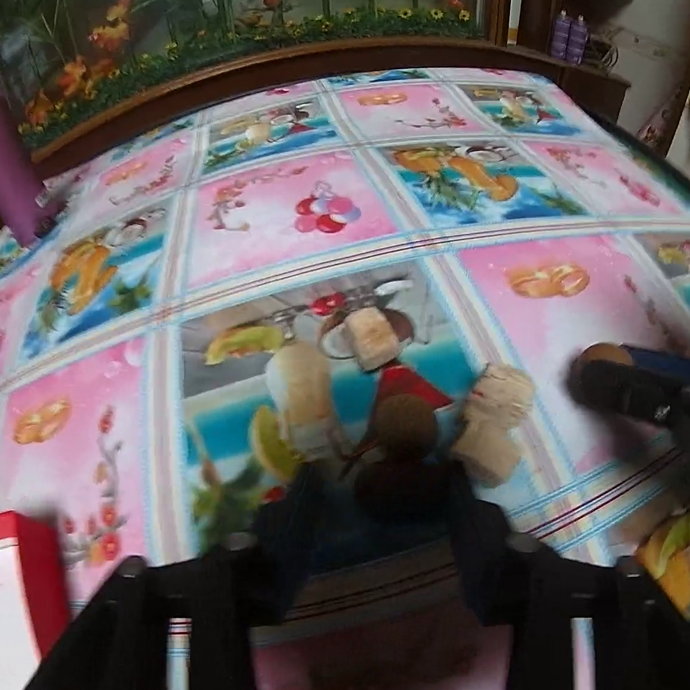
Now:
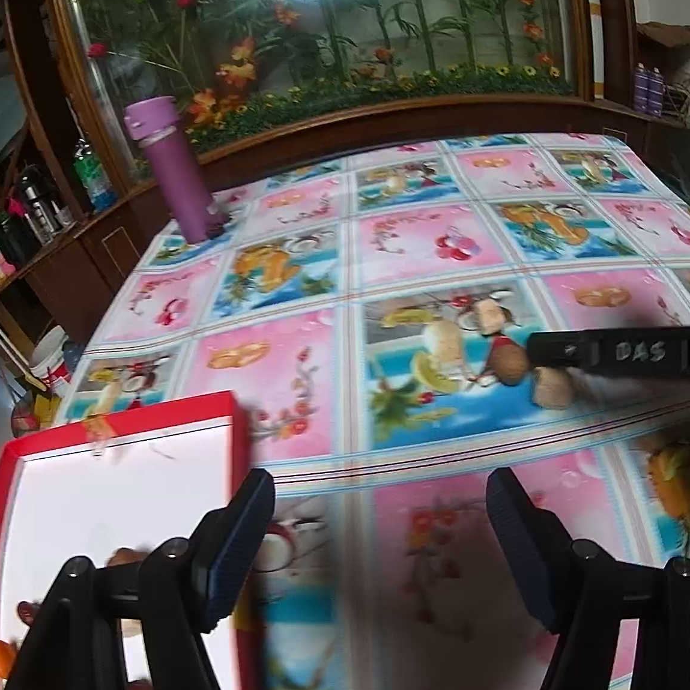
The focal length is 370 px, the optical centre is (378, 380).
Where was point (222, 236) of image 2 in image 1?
[52, 233]
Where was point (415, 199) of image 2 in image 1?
[276, 150]
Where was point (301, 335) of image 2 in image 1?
[104, 387]
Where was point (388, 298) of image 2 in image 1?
[219, 310]
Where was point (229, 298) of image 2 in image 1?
[38, 326]
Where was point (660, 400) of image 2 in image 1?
[646, 450]
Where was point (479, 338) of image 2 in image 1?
[357, 375]
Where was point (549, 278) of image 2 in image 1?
[468, 253]
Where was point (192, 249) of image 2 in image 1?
[22, 254]
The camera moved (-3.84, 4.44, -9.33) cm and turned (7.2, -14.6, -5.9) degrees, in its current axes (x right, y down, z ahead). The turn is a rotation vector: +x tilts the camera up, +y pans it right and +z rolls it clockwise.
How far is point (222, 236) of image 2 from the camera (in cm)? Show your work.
Match in image 1: (52, 233)
Lens distortion: too large to triangulate
Estimated depth ≈ 42.5 cm
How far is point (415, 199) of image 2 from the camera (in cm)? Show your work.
Match in image 1: (276, 150)
Lens distortion: too large to triangulate
Estimated depth ≈ 38.4 cm
